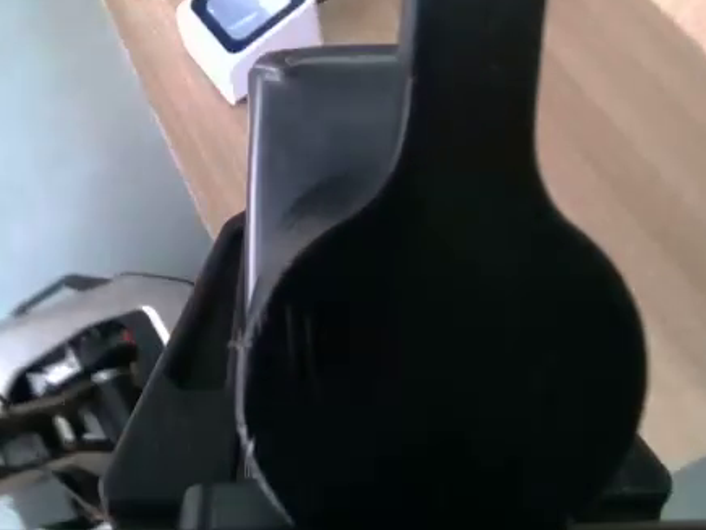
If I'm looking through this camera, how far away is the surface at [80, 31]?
Approx. 139.8 centimetres

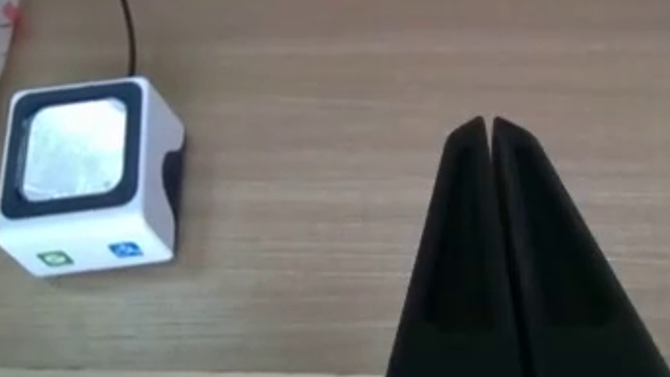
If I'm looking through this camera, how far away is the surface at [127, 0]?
Approx. 56.2 centimetres

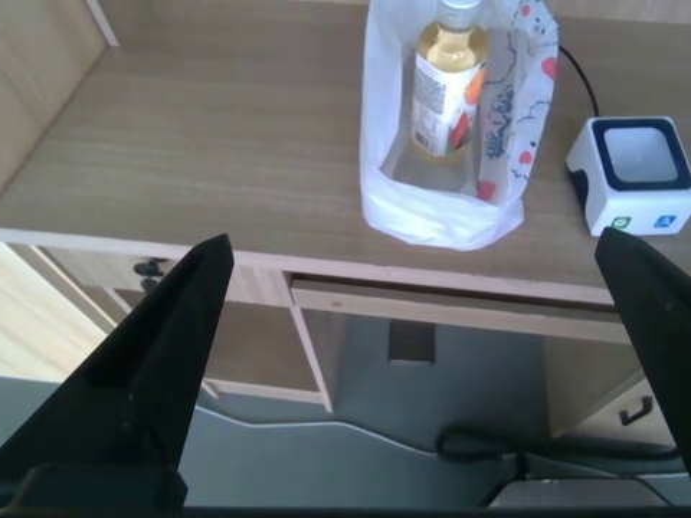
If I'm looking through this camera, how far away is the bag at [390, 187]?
Approx. 38.9 centimetres

